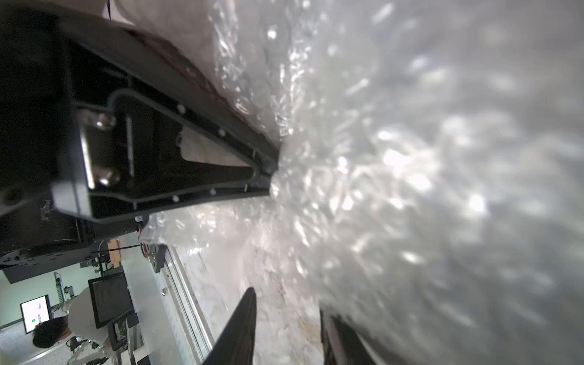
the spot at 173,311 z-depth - 292 mm
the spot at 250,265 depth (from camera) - 143 mm
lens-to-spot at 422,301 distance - 69 mm
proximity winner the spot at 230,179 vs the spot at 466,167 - the spot at 466,167
